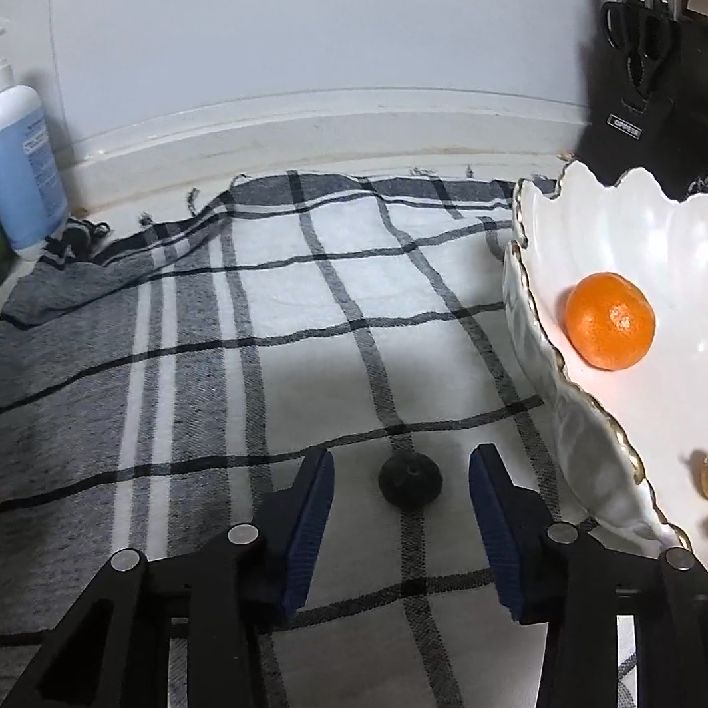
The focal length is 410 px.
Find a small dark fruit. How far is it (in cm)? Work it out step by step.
Pixel: (410, 482)
Endpoints: (378, 481), (442, 481)
Span in pixels = 442 - 378 = 64 px
True span ≈ 2.3 cm
Distance from the camera = focal length · true span / span in pixels = 410 · 2.3 / 64 = 14.7 cm
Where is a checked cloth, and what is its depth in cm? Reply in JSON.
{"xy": [194, 356], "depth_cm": 17.4}
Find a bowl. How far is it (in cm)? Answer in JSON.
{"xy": [594, 237], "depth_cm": 20.6}
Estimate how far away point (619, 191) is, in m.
0.212
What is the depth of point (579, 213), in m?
0.199
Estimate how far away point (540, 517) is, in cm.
8.1
